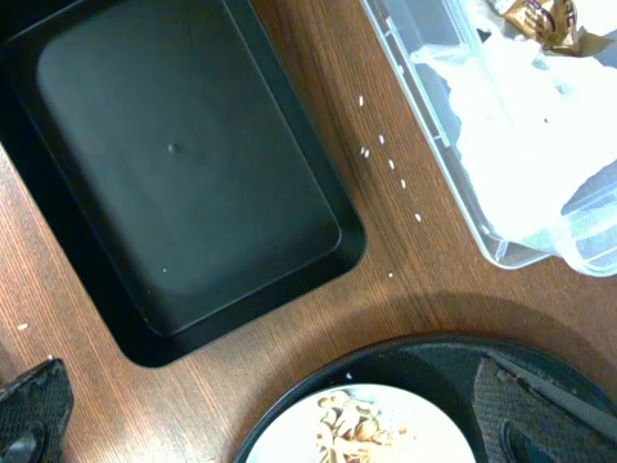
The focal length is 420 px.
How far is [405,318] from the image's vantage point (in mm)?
338

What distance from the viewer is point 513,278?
1.132 feet

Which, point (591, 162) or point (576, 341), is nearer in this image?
point (591, 162)

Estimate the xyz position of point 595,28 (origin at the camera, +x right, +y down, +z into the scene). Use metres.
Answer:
(0.206, -0.146, 0.316)

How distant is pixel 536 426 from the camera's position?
0.077m

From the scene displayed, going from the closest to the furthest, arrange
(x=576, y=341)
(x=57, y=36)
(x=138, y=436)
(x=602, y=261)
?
(x=602, y=261) → (x=57, y=36) → (x=138, y=436) → (x=576, y=341)

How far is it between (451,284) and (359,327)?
0.081 metres

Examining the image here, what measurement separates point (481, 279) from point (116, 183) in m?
0.293

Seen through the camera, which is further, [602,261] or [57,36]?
[57,36]

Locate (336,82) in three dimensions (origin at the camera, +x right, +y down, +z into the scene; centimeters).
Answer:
(2.0, -11.2, 31.7)

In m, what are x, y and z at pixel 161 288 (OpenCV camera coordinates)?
(-0.114, 0.044, 0.313)

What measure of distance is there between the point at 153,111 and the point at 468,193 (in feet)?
0.808

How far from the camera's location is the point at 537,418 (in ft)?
0.250

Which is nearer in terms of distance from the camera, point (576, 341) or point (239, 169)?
point (239, 169)

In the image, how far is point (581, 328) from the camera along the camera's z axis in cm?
35.5

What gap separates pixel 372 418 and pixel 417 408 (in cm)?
3.6

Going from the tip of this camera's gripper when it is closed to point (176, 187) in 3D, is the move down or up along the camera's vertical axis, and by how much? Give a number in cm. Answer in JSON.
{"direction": "up", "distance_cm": 6.8}

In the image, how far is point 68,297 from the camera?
30.7 cm

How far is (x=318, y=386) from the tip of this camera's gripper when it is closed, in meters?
0.249

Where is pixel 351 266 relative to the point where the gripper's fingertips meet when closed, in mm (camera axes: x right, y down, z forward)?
(39, -9, 208)

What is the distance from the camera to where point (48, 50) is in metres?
0.290

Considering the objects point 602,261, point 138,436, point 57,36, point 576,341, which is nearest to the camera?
point 602,261

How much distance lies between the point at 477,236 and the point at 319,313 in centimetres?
13.7

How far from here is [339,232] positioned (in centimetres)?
32.5

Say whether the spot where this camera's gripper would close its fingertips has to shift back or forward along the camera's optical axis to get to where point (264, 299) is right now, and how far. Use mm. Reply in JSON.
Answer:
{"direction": "forward", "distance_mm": 221}

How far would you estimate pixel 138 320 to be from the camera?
0.309 metres

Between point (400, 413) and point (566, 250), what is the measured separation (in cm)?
17.6
